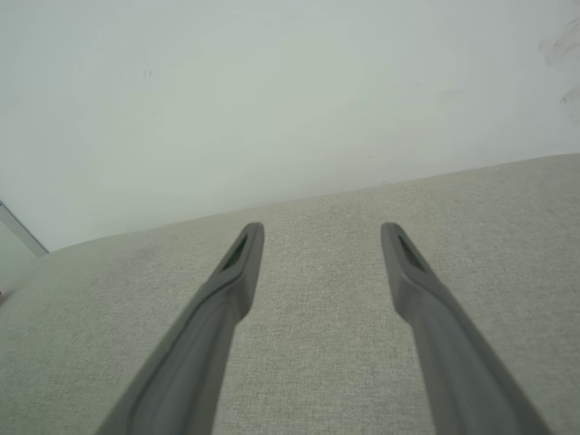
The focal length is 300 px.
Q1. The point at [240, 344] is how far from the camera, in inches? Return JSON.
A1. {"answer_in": 10.4}

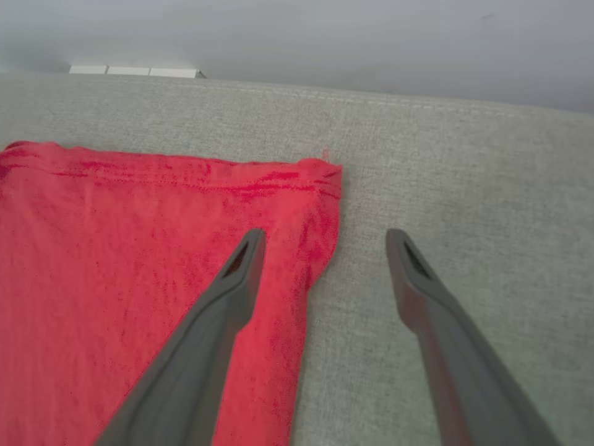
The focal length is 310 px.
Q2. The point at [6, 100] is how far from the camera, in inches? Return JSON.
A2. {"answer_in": 10.4}

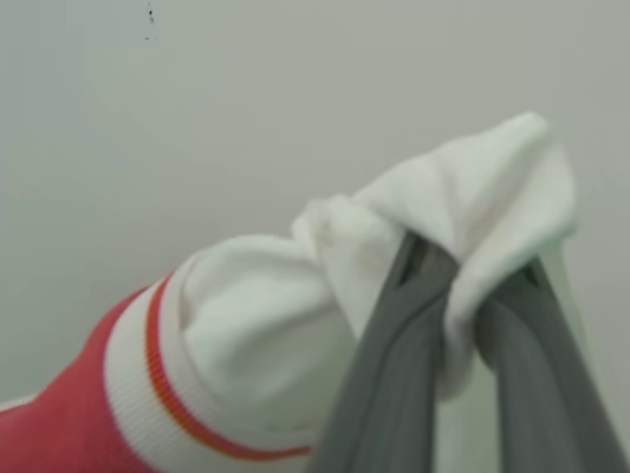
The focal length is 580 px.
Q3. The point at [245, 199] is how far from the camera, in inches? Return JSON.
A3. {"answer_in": 19.3}

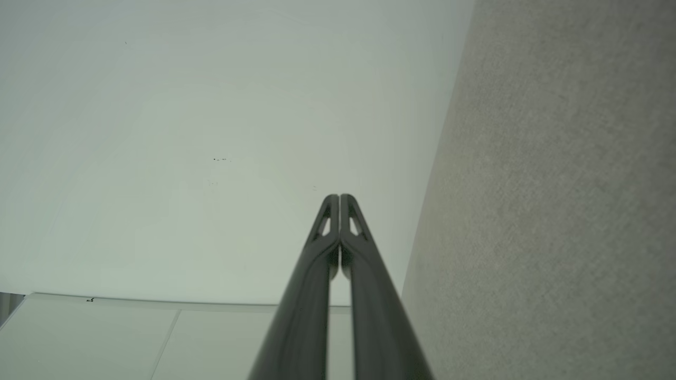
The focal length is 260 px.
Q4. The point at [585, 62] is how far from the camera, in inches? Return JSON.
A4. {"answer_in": 5.6}

